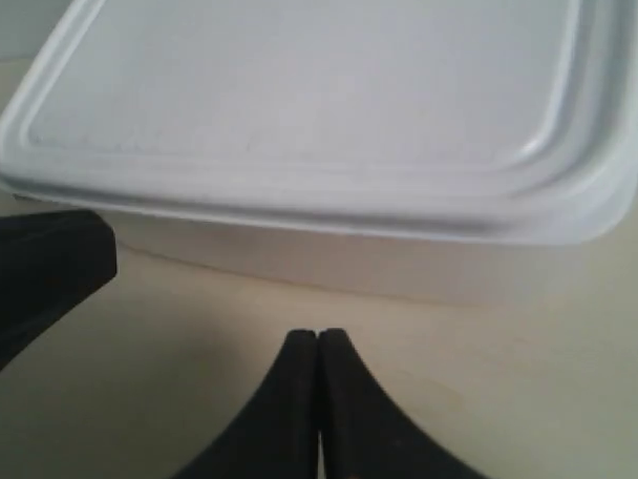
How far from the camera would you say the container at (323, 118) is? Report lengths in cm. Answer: 14 centimetres
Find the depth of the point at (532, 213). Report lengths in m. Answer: 0.10 metres
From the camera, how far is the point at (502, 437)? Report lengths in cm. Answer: 14 centimetres
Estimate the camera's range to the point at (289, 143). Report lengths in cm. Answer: 14 centimetres
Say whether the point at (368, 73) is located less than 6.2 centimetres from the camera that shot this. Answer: no
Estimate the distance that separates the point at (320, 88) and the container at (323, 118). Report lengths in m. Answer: 0.01 metres
